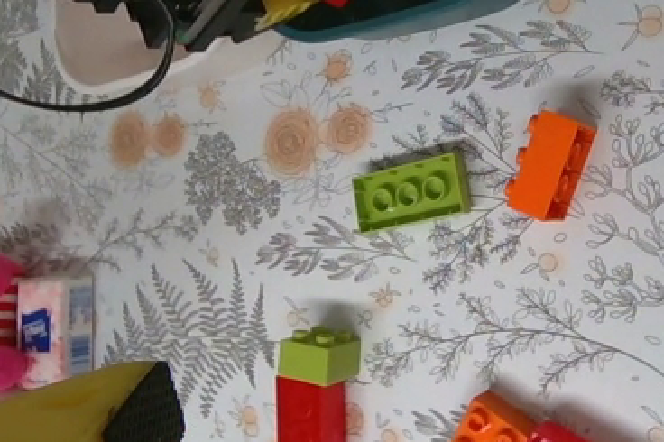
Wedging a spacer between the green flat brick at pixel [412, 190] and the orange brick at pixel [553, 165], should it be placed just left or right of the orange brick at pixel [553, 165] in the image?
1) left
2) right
1
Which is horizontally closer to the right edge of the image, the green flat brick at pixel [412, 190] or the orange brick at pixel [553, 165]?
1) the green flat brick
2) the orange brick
2
